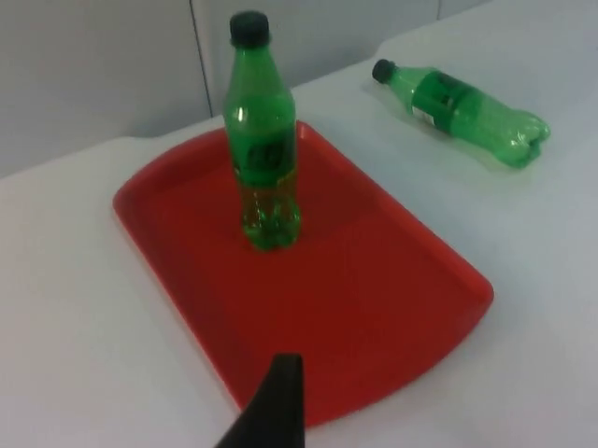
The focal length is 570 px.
In this photo, does the green bottle seen at <263, 140> lie less than 20 centimetres from the point the shot was taken from?
[A] Yes [B] No
Answer: B
How far off is the red tray seen at <392, 309> from whoever took this picture?
[A] 53.1 centimetres [B] 89.1 centimetres
Answer: A
Tell me the distance from the viewpoint to the surface at <431, 321>.
[A] 52.1 centimetres [B] 249.1 centimetres [C] 114.0 centimetres [D] 23.9 centimetres
Answer: A
Depth estimate for the surface at <152, 224>, please.
[A] 61.5 centimetres [B] 96.3 centimetres
Answer: A
Between the green bottle seen at <263, 140> and the red tray seen at <392, 309>, how far is it?
[A] 13.2 centimetres [B] 19.7 centimetres
Answer: B
Given the surface at <125, 260> and the surface at <505, 13>, return the one farther from the camera.
[A] the surface at <125, 260> [B] the surface at <505, 13>
Answer: B
